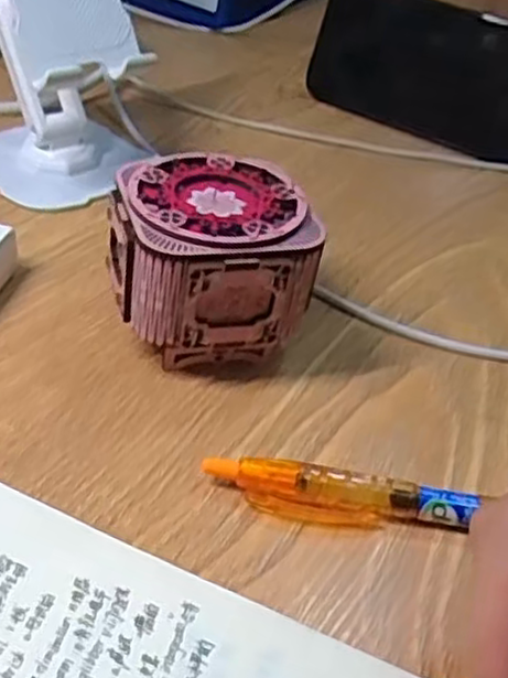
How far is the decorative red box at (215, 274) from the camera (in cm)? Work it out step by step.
Edge pixels: (107, 255), (322, 255)
Physical size ≈ 8.0 cm
Apparent size = 322 - 107 = 215 px
Focal length ≈ 780 px
Depth = focal length × physical size / apparent size = 780 × 8.0 / 215 = 29.0 cm
